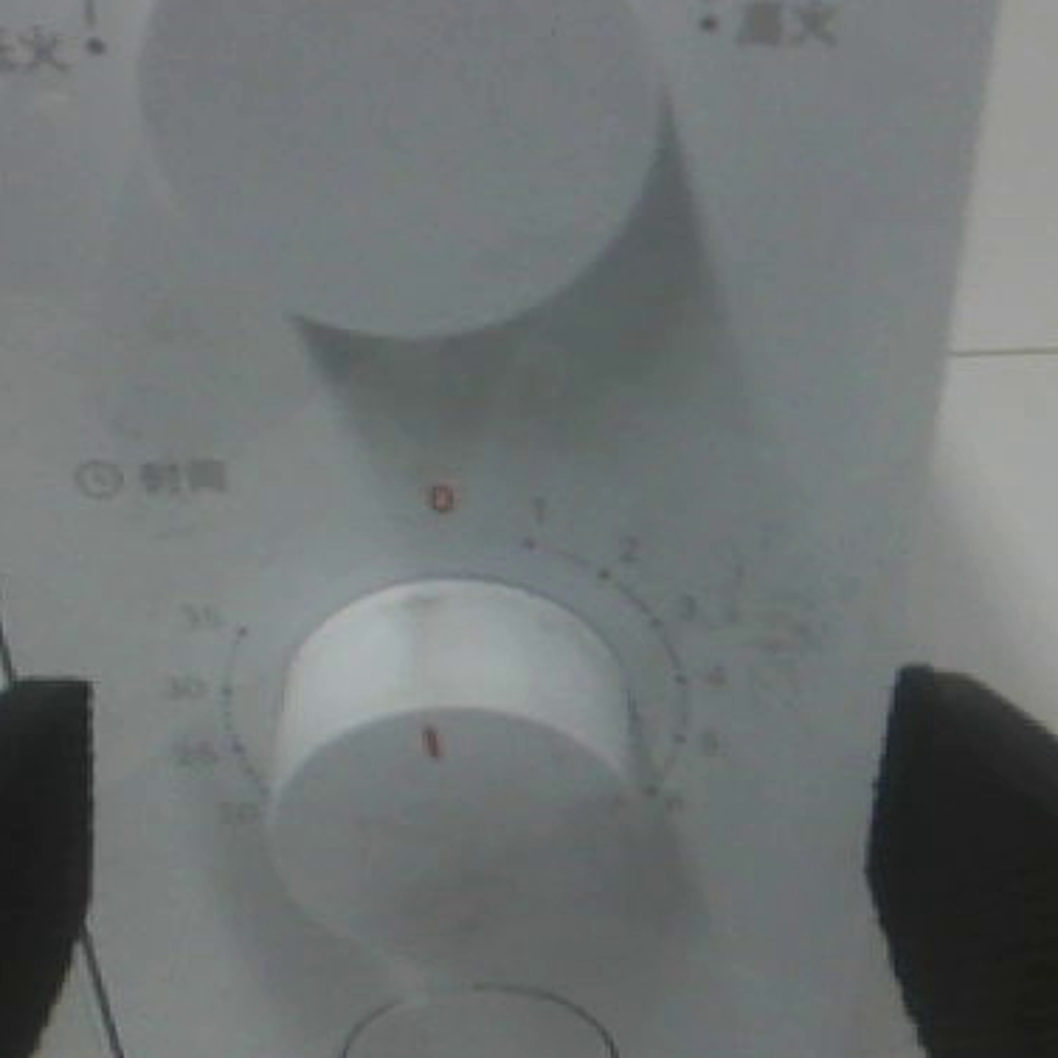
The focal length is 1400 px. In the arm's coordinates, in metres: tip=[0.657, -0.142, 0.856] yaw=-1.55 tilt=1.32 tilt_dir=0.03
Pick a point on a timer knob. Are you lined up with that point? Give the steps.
Timer knob: at (443, 733)
Where the gripper would land, going straight down: below the image
Offset right in the image ≈ -0.004 m
Offset up in the image ≈ 0.007 m
Image right, in the arm's axes = (cos(yaw), sin(yaw)) = (cos(-1.55), sin(-1.55)) = (0.021, -1.000)
Image up, in the arm's axes = (-sin(yaw), cos(yaw)) = (1.000, 0.021)
Move = offset right × image right + offset up × image up = -0.004 × (0.021, -1.000) + 0.007 × (1.000, 0.021) = (0.007, 0.004) m
New position = tip + move = (0.657, -0.142) + (0.007, 0.004) = (0.664, -0.138) m
Distance to move = √(0.007² + 0.004²) = 0.008 m
Lined up (within 0.02 m)? 0.008 < 0.02, so yes
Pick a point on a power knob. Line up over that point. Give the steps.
Power knob: at (403, 71)
Where the gripper would land, going straight down: below the image
Offset right in the image ≈ -0.006 m
Offset up in the image ≈ 0.011 m
Image right, in the arm's axes = (cos(yaw), sin(yaw)) = (cos(-1.55), sin(-1.55)) = (0.021, -1.000)
Image up, in the arm's axes = (-sin(yaw), cos(yaw)) = (1.000, 0.021)
Move = offset right × image right + offset up × image up = -0.006 × (0.021, -1.000) + 0.011 × (1.000, 0.021) = (0.011, 0.006) m
New position = tip + move = (0.657, -0.142) + (0.011, 0.006) = (0.668, -0.136) m
Distance to move = √(0.011² + 0.006²) = 0.013 m
Lined up before the move (within 0.02 m)? 0.013 < 0.02, so yes
